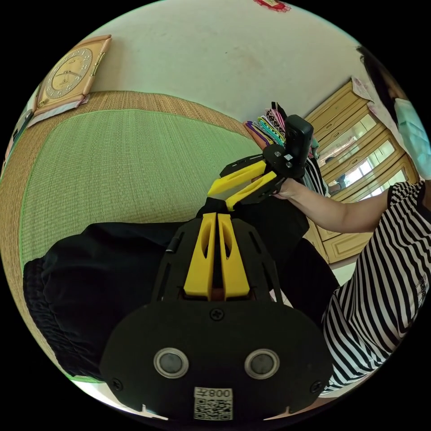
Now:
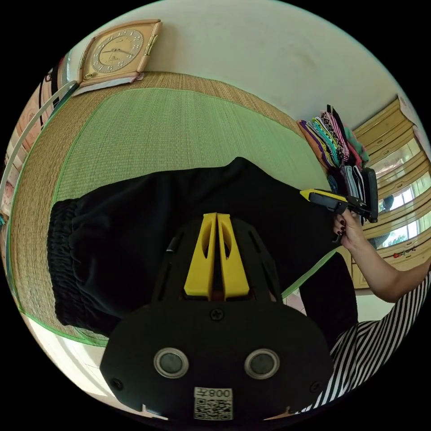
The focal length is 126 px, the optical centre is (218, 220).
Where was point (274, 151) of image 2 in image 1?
[219, 158]
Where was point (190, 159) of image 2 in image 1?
[132, 184]
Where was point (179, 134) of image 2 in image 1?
[120, 159]
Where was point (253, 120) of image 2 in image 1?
[196, 129]
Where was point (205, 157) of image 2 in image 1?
[147, 179]
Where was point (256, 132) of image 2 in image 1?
[199, 142]
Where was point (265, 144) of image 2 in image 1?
[209, 153]
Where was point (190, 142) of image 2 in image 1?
[131, 165]
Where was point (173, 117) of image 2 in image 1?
[114, 141]
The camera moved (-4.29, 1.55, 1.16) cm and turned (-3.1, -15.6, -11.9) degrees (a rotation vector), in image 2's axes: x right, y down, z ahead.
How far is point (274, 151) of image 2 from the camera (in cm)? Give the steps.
Same point in image 1: (219, 158)
Lens distortion: too large to triangulate
Depth by eye: about 49.6 cm
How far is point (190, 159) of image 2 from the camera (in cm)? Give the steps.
Same point in image 1: (132, 184)
Lens distortion: too large to triangulate
Depth by eye: about 31.1 cm
